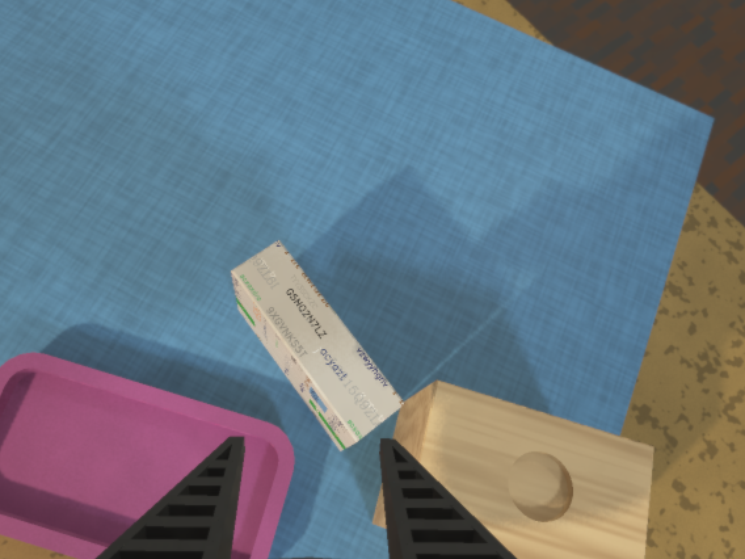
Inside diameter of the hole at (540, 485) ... 2 cm
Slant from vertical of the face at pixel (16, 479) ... 90°
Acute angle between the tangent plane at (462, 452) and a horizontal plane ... 0°
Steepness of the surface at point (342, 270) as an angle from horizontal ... 0°
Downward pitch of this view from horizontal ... 68°
